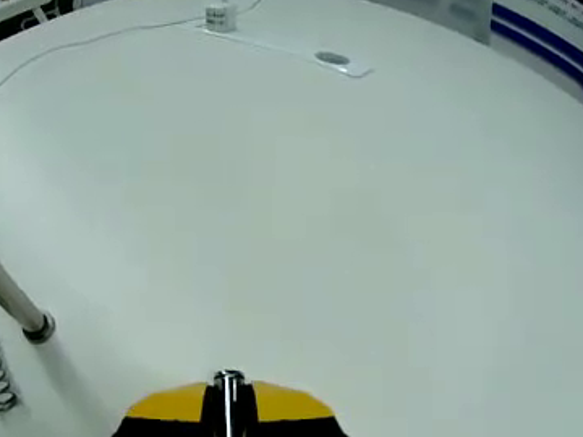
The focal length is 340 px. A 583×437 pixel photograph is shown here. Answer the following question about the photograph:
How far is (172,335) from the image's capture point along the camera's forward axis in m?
0.130

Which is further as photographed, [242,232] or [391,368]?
[242,232]

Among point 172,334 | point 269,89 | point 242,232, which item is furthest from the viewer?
point 269,89

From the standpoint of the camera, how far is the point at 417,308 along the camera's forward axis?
0.156m

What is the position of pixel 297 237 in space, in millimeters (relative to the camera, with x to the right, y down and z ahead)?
(3, 10, 177)

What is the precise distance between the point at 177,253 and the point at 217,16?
0.370 meters

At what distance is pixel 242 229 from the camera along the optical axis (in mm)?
176

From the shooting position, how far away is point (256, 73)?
31.8cm

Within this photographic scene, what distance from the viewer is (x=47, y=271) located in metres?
0.139

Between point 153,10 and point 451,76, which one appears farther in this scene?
point 153,10

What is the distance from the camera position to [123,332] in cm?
12.7

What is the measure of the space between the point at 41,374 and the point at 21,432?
1.14 inches

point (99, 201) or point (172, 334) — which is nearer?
point (172, 334)

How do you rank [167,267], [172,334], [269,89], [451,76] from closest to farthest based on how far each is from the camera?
[172,334]
[167,267]
[269,89]
[451,76]

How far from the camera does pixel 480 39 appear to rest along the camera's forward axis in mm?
762

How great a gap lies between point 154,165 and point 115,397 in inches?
5.66

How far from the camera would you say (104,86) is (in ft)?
0.921

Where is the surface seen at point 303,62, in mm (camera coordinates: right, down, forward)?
(19, -173, 353)

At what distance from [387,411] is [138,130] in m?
0.238

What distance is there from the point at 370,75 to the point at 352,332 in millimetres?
302

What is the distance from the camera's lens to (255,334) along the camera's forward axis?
0.137 metres

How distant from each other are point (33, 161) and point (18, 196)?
0.040 meters

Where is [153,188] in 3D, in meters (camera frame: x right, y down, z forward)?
(-0.081, -0.018, 0.188)
